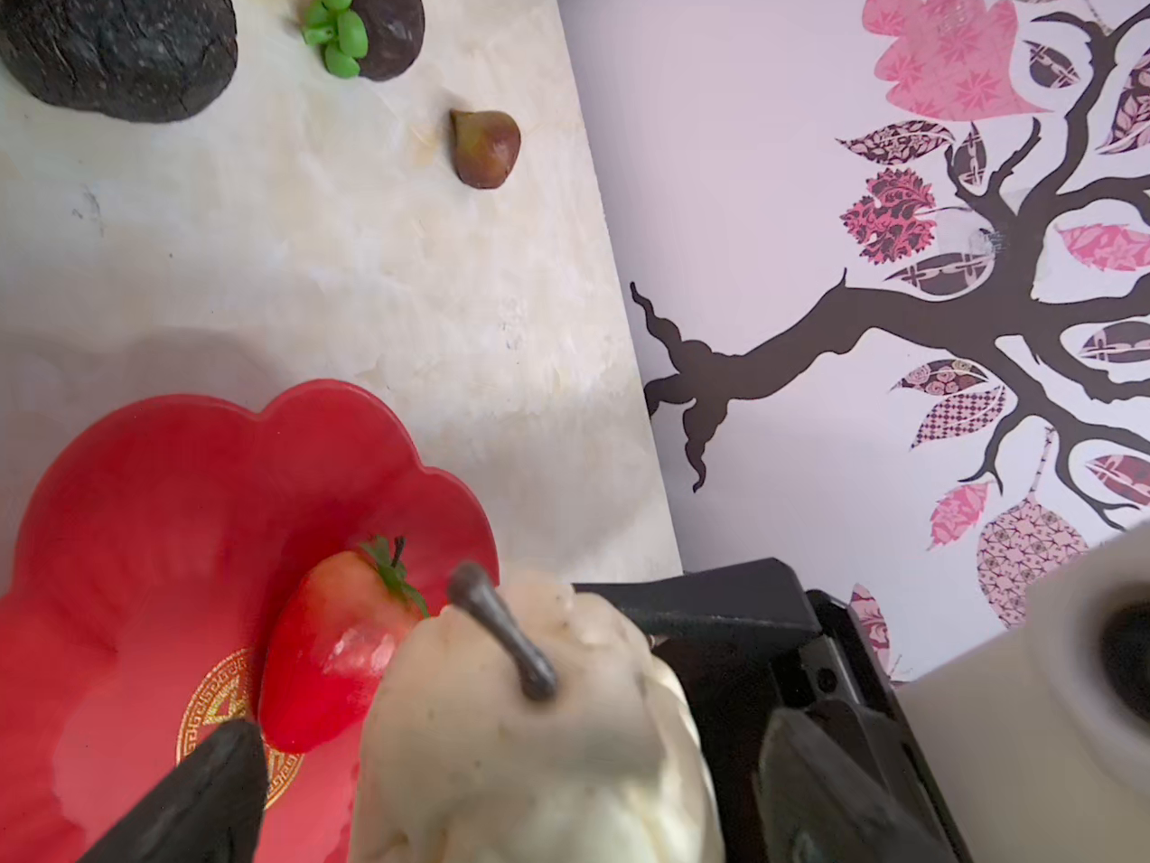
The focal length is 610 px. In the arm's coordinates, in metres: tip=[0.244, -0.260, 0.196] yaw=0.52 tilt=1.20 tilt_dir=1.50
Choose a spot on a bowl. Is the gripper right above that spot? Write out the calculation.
Bowl: at (6, 689)
Going straight down, the gripper lands at: (46, 728)
Offset right in the image ~ -0.019 m
Offset up in the image ~ 0.010 m
Image right, in the arm's axes = (cos(yaw), sin(yaw)) = (cos(0.52), sin(0.52)) = (0.868, 0.497)
Image up, in the arm's axes = (-sin(yaw), cos(yaw)) = (-0.497, 0.868)
Move = offset right * image right + offset up * image up = -0.019 * (0.868, 0.497) + 0.010 * (-0.497, 0.868) = (-0.021, -0.001) m
Goal = tip + move = (0.244, -0.260) + (-0.021, -0.001) = (0.223, -0.261) m
Length of the move = sqrt((-0.021)**2 + (-0.001)**2) = 0.021 m
Lined up (within 0.02 m)? 0.021 >= 0.02, so no
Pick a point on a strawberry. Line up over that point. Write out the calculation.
Strawberry: at (335, 651)
Going straight down, the gripper lands at: (46, 728)
Offset right in the image ~ 0.081 m
Offset up in the image ~ 0.023 m
Image right, in the arm's axes = (cos(yaw), sin(yaw)) = (cos(0.52), sin(0.52)) = (0.868, 0.497)
Image up, in the arm's axes = (-sin(yaw), cos(yaw)) = (-0.497, 0.868)
Move = offset right * image right + offset up * image up = 0.081 * (0.868, 0.497) + 0.023 * (-0.497, 0.868) = (0.059, 0.060) m
Goal = tip + move = (0.244, -0.260) + (0.059, 0.060) = (0.303, -0.200) m
Length of the move = sqrt(0.059**2 + 0.060**2) = 0.084 m
Lined up before the move (within 0.02 m)? 0.084 >= 0.02, so no
